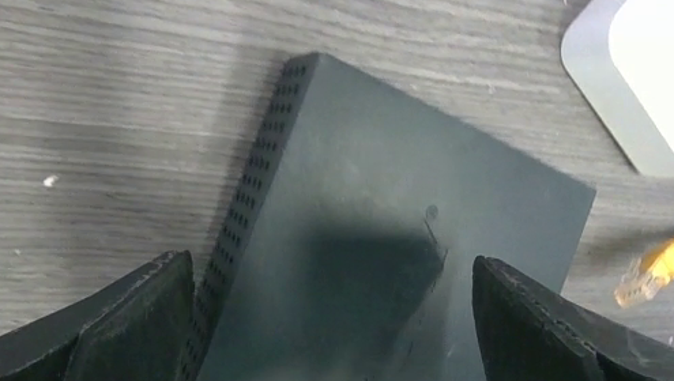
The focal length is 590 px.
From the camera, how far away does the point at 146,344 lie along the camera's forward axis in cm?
11.4

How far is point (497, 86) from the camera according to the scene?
19.1cm

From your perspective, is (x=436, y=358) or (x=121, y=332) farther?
(x=436, y=358)

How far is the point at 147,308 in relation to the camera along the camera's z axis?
0.116m

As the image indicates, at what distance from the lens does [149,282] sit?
0.118 meters

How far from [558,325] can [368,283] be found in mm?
65

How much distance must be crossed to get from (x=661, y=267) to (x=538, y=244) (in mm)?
56

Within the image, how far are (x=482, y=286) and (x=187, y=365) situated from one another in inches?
2.94

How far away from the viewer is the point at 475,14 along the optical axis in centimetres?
18.4

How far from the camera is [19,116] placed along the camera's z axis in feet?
0.454

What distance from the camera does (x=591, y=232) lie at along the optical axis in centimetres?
21.5

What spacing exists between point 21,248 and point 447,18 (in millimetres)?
134

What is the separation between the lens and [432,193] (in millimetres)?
156

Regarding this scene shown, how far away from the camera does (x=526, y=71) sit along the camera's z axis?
194 millimetres

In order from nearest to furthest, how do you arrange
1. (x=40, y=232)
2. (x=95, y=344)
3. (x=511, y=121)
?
(x=95, y=344), (x=40, y=232), (x=511, y=121)

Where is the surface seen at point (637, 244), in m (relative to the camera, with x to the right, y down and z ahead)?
(0.116, 0.021, 0.225)

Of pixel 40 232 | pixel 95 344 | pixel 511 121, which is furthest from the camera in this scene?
pixel 511 121

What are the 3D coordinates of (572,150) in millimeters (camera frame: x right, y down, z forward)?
(83, -14, 206)

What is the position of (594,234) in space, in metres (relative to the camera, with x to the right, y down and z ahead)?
(0.095, 0.016, 0.216)

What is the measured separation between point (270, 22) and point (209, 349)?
0.283 feet

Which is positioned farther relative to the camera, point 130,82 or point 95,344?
point 130,82

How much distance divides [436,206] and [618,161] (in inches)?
3.88

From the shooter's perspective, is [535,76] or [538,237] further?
[535,76]
